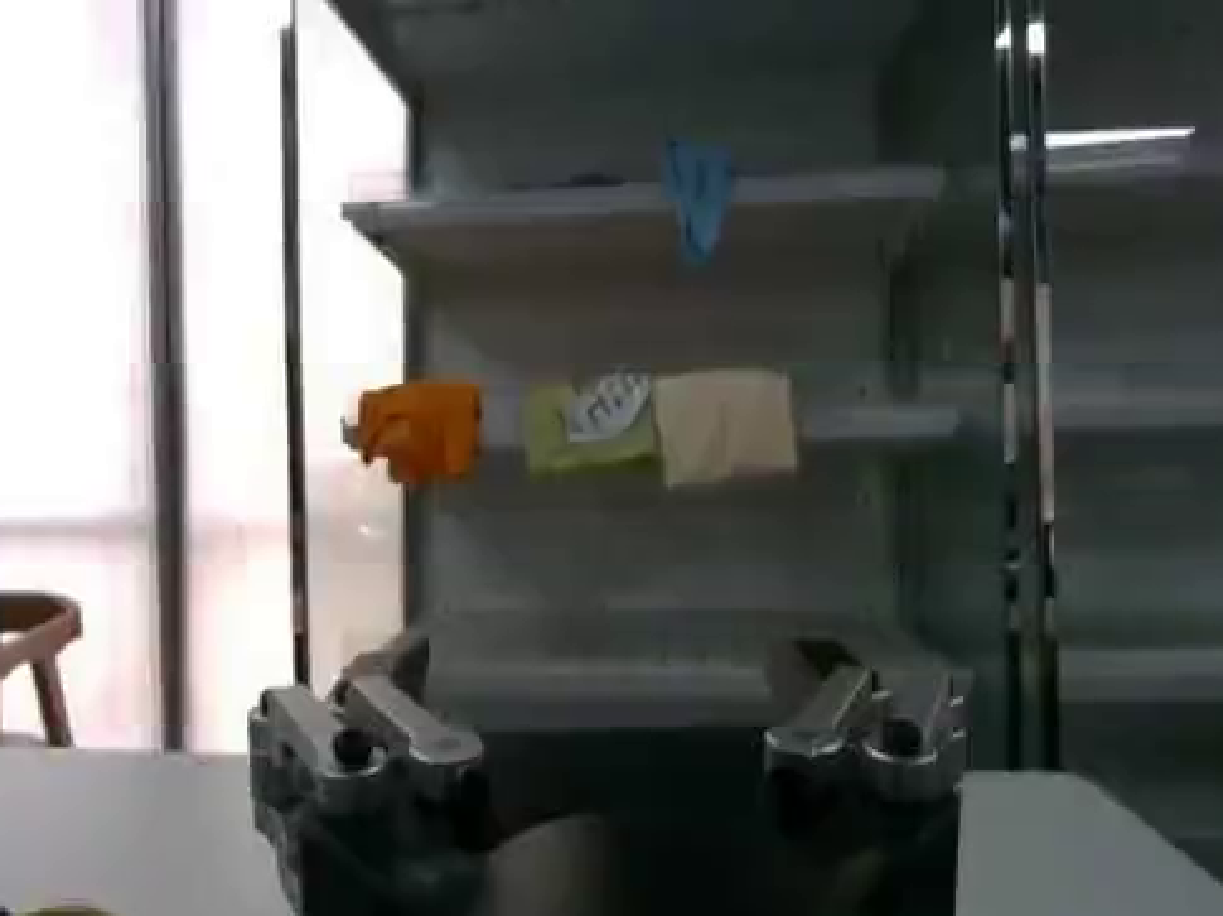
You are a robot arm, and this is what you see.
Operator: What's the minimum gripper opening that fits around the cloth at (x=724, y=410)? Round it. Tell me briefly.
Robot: About 0.19 m.
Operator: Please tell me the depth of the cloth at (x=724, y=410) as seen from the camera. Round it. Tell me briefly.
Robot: 1.18 m from the camera.
